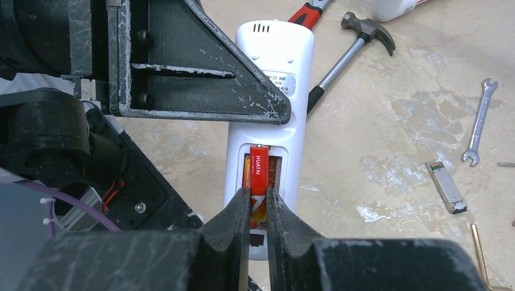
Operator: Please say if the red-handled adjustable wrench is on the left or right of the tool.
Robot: Right
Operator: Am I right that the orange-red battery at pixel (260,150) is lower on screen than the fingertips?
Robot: No
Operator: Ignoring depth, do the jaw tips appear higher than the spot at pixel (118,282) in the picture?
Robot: Yes
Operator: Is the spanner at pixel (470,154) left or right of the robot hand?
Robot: Right
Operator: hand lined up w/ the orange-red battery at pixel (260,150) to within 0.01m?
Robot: No
